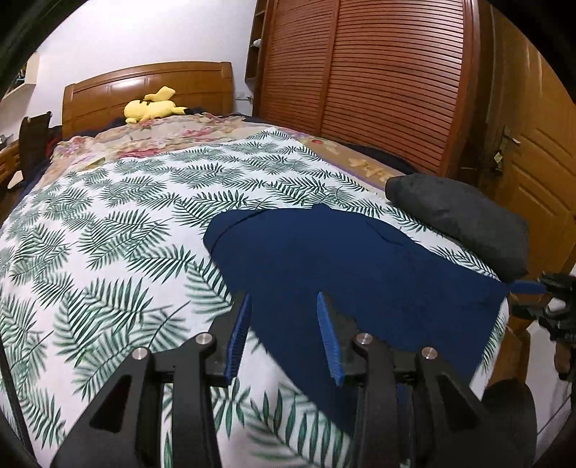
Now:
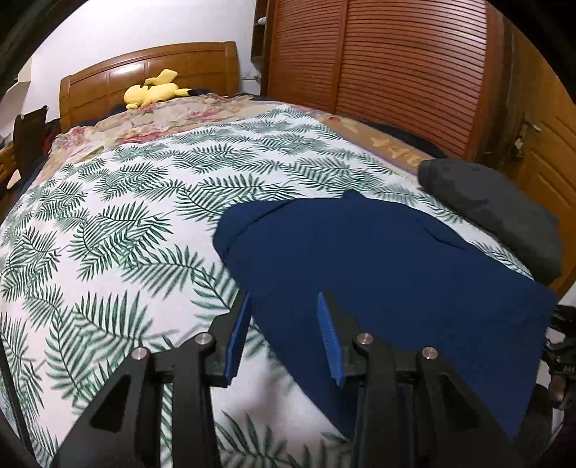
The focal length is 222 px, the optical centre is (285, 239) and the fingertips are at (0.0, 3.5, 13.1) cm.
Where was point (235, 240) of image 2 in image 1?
[220, 238]
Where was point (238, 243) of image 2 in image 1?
[223, 241]
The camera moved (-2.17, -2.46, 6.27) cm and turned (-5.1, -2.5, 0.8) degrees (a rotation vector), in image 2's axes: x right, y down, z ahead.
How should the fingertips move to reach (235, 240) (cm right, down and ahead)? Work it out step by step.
Match in image 1: (220, 238)
Lens distortion: small
Corrected for the turn = (220, 238) rotated by (5.1, 2.5, -0.8) degrees = (230, 219)
Shift in y = 219 − 240 = -21 px
Pixels from centre = 219 − 239 = -20 px
Depth = (focal length × move down − pixels from centre × move ahead) ÷ shift = (222 × (-2.46) − (-20) × 6.27) ÷ (-21) = (-546.12 − (-125.4)) ÷ (-21) = -420.72 ÷ (-21) = 20.0 cm
Right of the camera = (x − centre x) × depth ÷ focal length = (235 − 285) × 20.0 ÷ 222 = -4.5 cm
Down from the camera = (y − centre y) × depth ÷ focal length = (240 − 239) × 20.0 ÷ 222 = 0.1 cm
From the fingertips = (right, down, depth) − fingertips = (-4.5, 0.1, 20.0) − (0.0, 3.5, 13.1) = (-4.5, -3.4, 6.9) cm
If I closed now, would that point be between the fingertips? no
